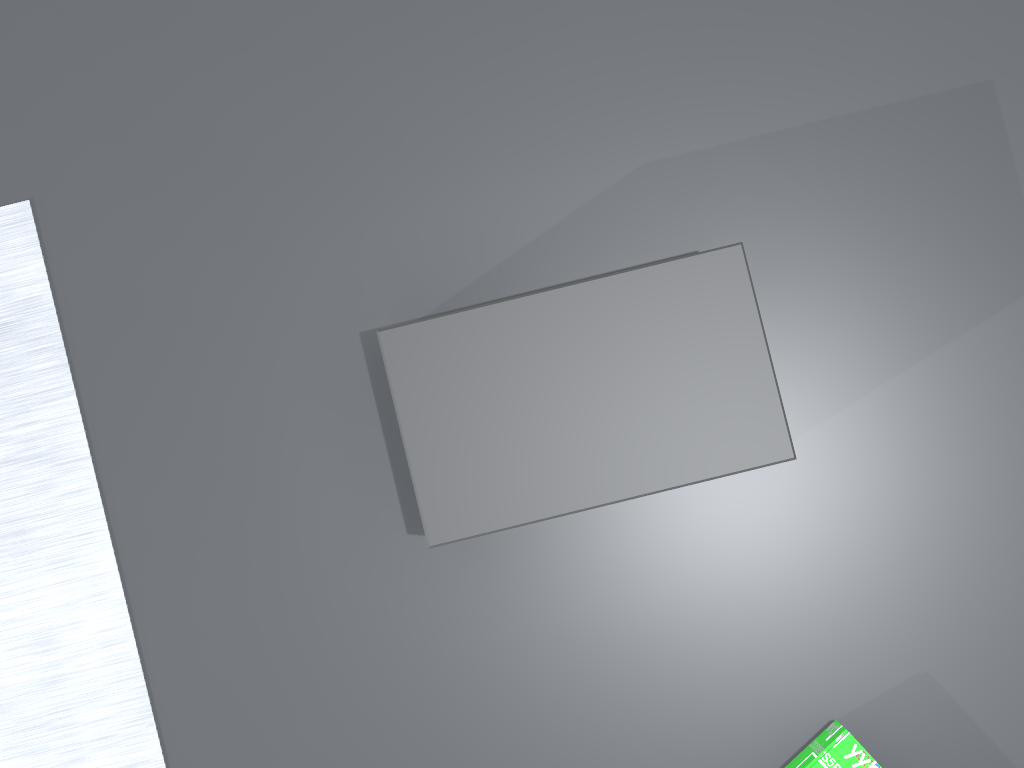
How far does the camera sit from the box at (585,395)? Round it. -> 39 centimeters
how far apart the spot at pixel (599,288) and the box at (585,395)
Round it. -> 3 centimeters
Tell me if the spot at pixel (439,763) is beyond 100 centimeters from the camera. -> no
